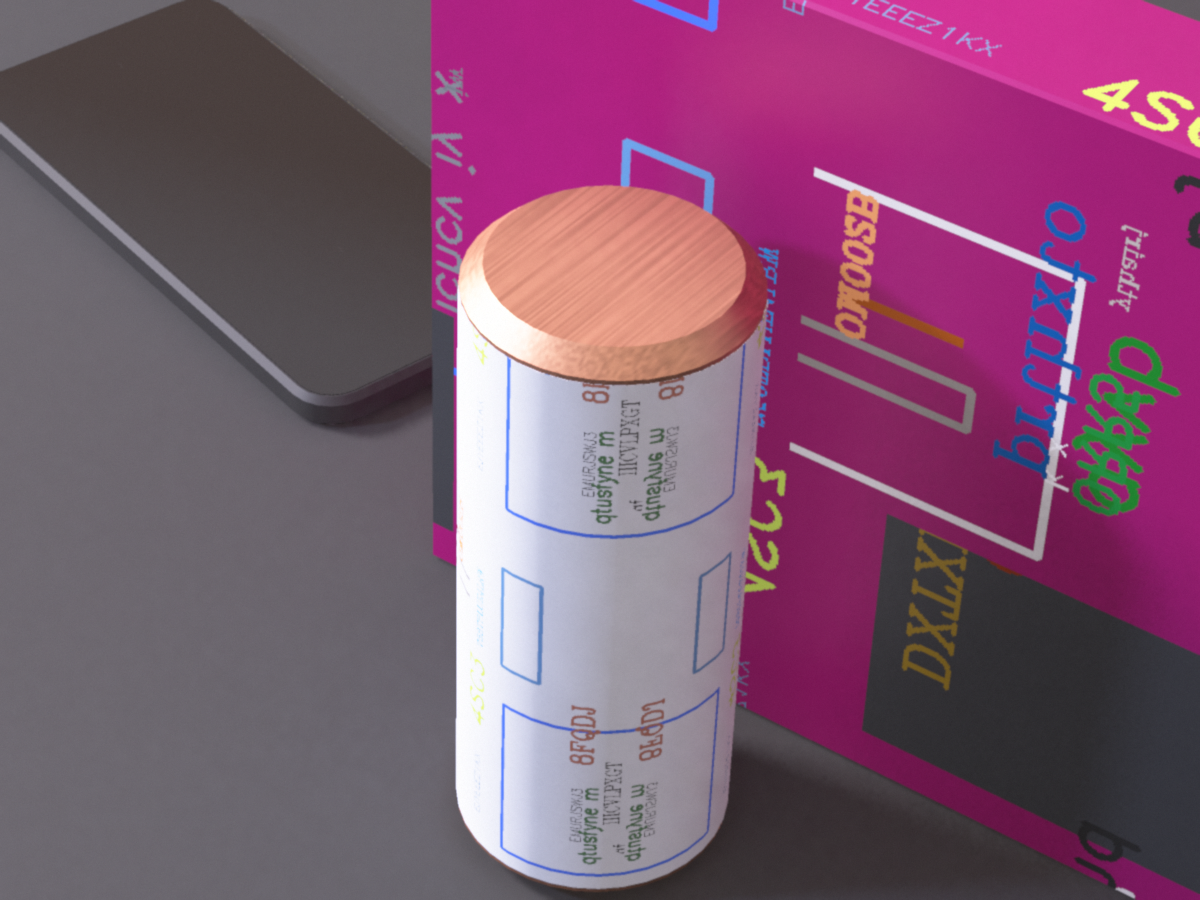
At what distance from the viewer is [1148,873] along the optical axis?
633mm

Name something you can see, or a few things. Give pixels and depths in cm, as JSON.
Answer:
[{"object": "phone", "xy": [241, 199], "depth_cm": 78.7}]

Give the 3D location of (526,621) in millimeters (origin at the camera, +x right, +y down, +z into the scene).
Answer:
(-13, 30, 590)

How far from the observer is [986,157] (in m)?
0.559

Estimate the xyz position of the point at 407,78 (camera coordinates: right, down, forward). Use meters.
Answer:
(-0.049, -0.094, 0.842)

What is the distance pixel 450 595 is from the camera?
27.49 inches

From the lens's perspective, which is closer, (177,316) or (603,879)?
(603,879)

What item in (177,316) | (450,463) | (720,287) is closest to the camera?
(720,287)

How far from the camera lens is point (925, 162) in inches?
22.35

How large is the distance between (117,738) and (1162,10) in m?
0.253

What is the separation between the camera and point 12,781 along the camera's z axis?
65.4 centimetres

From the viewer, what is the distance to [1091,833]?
63.6cm

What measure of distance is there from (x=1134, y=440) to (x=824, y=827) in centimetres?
11.8

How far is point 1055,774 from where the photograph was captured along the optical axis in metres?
0.632

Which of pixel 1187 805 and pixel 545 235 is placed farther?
pixel 1187 805

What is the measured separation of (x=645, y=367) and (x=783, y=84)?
6.2cm

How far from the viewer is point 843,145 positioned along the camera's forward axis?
0.576 m

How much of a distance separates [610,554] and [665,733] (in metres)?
0.048
